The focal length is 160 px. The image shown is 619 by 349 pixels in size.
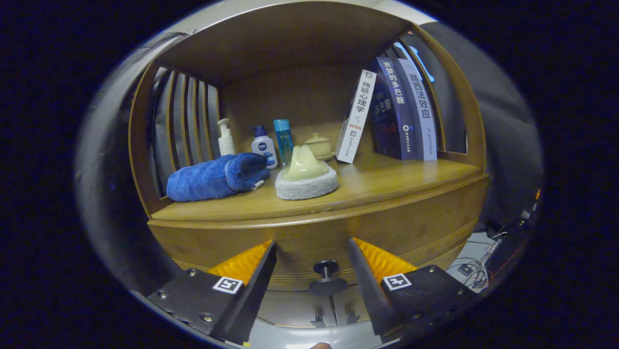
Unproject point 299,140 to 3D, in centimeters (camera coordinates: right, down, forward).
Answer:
(-3.0, -11.9, 48.1)

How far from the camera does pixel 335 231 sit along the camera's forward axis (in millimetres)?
135

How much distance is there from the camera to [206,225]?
144 mm

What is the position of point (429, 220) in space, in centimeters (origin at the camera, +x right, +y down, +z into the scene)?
(13.1, 5.5, 13.3)

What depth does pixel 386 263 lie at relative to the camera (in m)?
0.086

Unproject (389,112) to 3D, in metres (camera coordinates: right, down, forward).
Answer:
(0.164, -0.149, 0.280)

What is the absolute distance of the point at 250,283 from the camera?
6.8 cm

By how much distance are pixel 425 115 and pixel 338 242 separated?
0.284 metres

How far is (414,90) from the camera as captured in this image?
211 millimetres

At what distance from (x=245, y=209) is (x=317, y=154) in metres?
0.256

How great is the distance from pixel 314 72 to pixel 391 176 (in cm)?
46.7

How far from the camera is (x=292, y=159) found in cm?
18.3

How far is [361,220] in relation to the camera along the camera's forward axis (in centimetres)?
13.3

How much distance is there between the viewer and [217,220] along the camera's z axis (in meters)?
0.150

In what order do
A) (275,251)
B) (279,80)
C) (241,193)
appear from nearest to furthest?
1. (275,251)
2. (241,193)
3. (279,80)

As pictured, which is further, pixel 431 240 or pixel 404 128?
pixel 404 128

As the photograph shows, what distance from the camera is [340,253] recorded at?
0.448ft

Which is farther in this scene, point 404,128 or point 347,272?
point 404,128

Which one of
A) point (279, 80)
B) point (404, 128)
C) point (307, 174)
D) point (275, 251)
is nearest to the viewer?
point (275, 251)

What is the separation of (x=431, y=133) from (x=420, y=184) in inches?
6.37

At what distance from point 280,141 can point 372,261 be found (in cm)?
37.3

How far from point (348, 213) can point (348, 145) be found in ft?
0.701

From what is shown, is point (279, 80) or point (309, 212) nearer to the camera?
point (309, 212)
